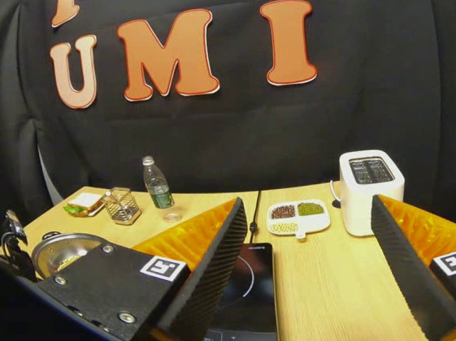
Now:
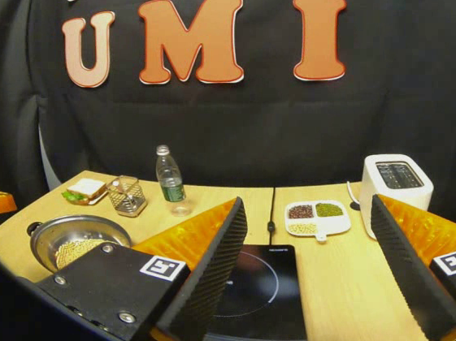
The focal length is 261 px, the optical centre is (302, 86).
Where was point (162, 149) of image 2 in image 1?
[147, 160]
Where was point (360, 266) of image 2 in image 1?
[338, 262]
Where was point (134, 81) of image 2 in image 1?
[120, 99]
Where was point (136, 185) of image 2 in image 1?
[128, 195]
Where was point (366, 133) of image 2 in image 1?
[345, 131]
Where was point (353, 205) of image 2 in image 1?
[335, 203]
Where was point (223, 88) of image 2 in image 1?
[203, 99]
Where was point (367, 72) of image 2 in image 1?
[340, 72]
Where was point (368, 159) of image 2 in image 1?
[342, 157]
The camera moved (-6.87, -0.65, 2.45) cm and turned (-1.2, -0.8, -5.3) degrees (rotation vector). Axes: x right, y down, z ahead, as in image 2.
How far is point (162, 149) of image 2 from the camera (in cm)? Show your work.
Match in image 1: (147, 160)
Lens distortion: too large to triangulate
Estimated depth ≈ 53.8 cm
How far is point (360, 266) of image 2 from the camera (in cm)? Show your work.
Match in image 1: (338, 262)
Lens distortion: too large to triangulate
Estimated depth ≈ 36.9 cm
